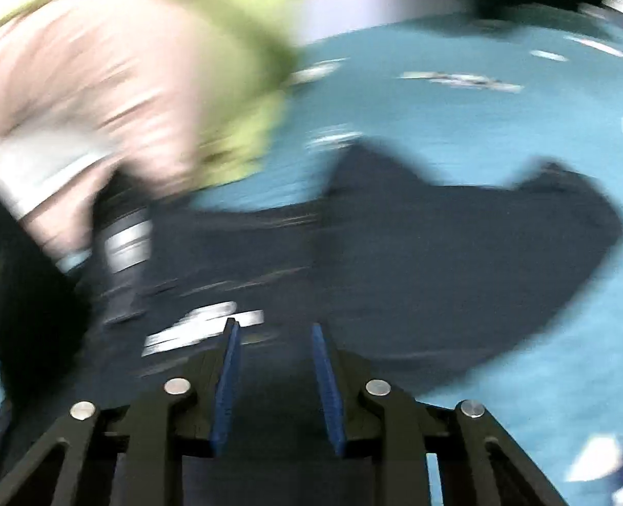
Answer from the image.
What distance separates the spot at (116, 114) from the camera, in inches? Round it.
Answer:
10 inches
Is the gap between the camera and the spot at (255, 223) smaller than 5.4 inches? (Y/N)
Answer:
N
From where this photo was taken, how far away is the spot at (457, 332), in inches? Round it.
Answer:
7 inches
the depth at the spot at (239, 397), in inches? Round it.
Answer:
7 inches
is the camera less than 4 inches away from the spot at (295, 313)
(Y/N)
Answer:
N
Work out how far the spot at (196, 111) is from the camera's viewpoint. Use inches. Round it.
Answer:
12 inches
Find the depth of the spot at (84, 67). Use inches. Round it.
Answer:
9 inches
